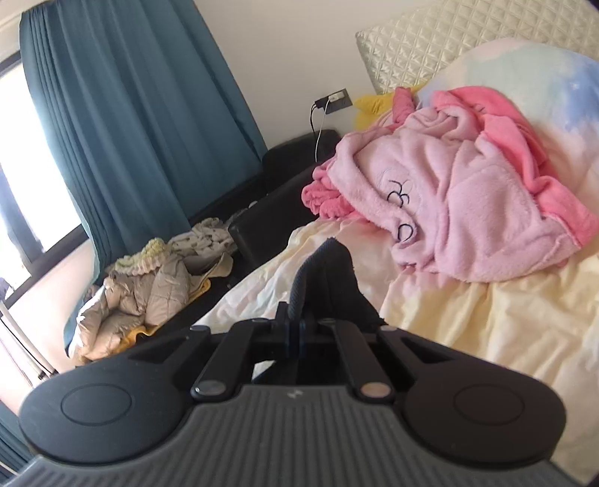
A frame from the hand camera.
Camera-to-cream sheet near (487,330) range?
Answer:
223mm.
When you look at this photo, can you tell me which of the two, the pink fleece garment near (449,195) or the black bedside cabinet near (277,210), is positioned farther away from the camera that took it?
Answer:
The black bedside cabinet.
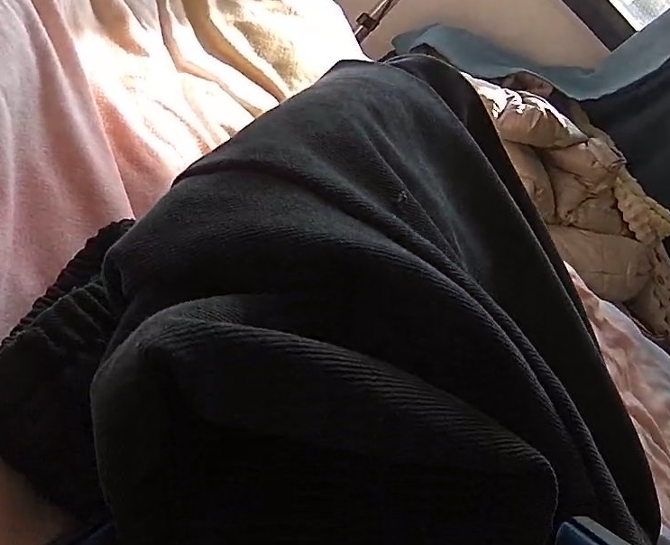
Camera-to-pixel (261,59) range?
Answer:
450mm.
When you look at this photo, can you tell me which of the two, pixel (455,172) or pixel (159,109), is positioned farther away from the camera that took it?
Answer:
Pixel (159,109).
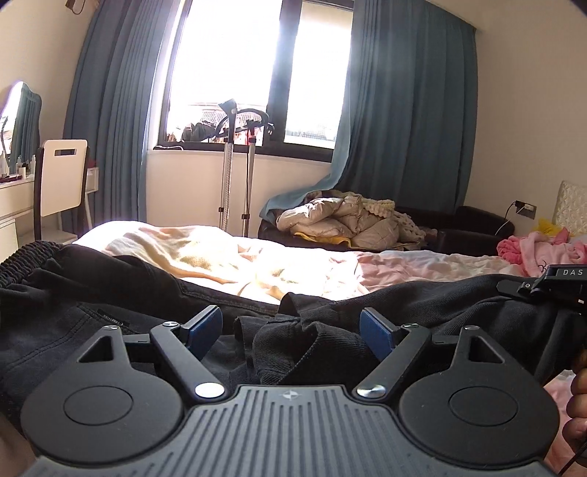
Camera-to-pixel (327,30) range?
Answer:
1527mm.
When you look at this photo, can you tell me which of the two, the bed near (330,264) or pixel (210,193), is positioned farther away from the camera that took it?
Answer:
Pixel (210,193).
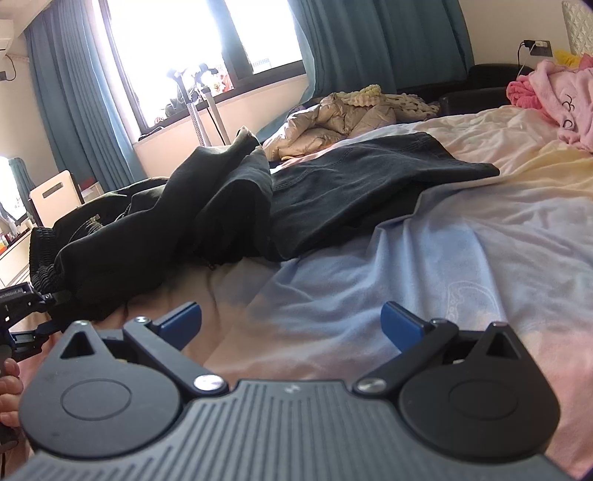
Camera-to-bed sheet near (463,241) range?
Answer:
205mm.
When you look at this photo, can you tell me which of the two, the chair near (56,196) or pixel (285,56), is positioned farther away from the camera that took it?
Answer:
Pixel (285,56).
